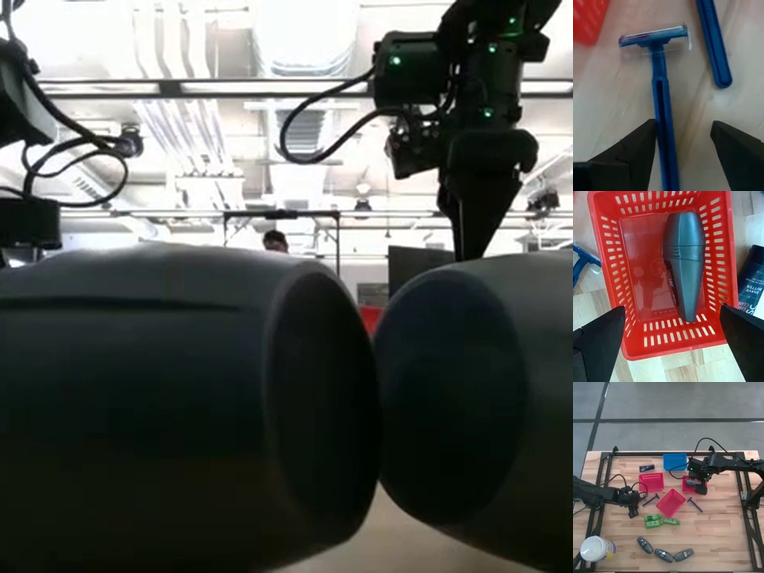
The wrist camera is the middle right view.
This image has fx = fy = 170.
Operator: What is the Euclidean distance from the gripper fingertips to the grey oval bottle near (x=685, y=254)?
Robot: about 0.067 meters
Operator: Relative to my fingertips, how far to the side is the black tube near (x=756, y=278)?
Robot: 0.096 meters right
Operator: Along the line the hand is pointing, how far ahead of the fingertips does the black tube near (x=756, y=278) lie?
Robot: about 0.085 meters
